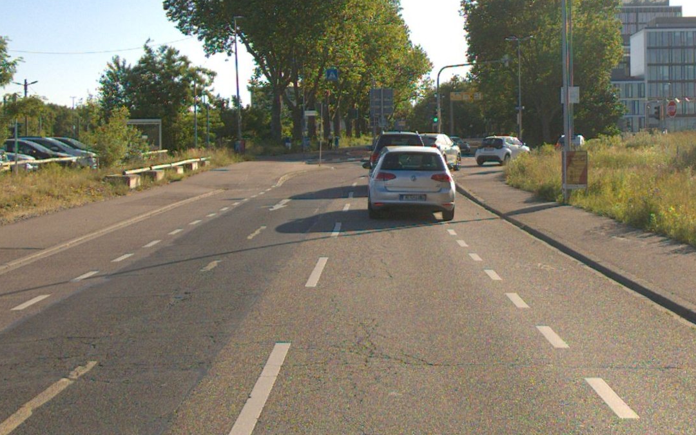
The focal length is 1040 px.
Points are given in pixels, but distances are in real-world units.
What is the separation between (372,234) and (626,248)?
4.84 m

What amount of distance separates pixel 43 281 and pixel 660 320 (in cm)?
776

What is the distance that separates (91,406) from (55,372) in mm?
1335

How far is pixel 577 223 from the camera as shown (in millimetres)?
19683

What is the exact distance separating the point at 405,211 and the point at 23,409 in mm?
14355

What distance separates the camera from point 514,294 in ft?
36.2

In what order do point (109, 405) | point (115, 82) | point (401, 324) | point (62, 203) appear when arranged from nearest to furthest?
point (109, 405)
point (401, 324)
point (62, 203)
point (115, 82)

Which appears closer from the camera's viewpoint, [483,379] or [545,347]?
[483,379]

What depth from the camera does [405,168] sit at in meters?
20.6

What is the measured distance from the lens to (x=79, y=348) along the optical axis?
8566 millimetres

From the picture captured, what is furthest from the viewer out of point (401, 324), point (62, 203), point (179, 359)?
point (62, 203)

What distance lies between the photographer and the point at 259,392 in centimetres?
681

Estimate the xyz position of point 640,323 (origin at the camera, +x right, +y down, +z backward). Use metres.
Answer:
(2.63, 0.91, -9.28)

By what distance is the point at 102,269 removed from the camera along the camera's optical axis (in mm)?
14581

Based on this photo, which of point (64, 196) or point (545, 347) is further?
point (64, 196)

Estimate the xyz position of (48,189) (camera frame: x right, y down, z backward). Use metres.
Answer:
(-7.80, -0.72, -27.75)

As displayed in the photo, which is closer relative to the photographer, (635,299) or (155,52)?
(635,299)

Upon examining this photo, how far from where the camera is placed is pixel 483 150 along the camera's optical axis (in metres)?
54.4

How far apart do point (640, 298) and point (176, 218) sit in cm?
1524

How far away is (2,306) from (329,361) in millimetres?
5271

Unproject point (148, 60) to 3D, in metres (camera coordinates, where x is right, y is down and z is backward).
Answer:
(-12.14, -9.17, -64.07)

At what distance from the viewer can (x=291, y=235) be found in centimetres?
1838

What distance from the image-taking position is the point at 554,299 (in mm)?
10756
